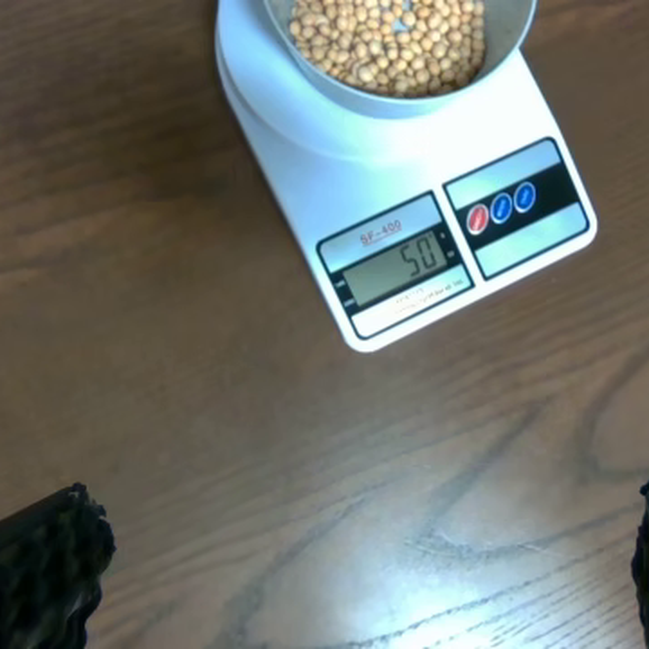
Measured sideways from the fingers, the position of the white scale located at (435, 201) is 2.9 cm right.
The white scale located at (435, 201) lies ahead of the gripper tips, along the gripper axis, by 23.0 cm.
The arm's lateral step to align the jaws with the display located at (411, 260) is 1.7 cm right.
